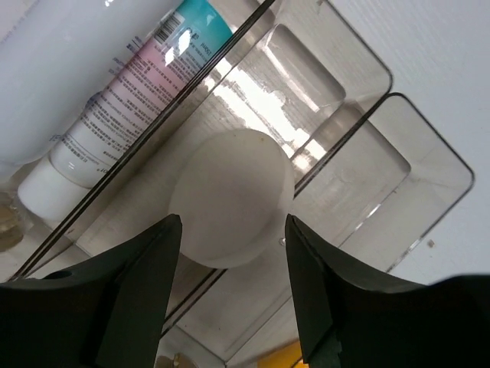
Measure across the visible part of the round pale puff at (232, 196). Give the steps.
Actual size: about 8.4 cm
Endpoints: (214, 268), (250, 130)
Apparent size = sqrt((250 - 214)^2 + (268 - 130)^2) = 143 px
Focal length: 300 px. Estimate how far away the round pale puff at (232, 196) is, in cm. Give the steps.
Depth = focal length * actual size / apparent size = 300 * 8.4 / 143 = 17.6 cm
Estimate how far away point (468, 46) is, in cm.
21.9
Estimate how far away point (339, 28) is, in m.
0.210
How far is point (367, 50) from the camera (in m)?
0.214
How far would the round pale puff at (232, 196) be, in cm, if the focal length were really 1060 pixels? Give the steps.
Depth = focal length * actual size / apparent size = 1060 * 8.4 / 143 = 62.3 cm
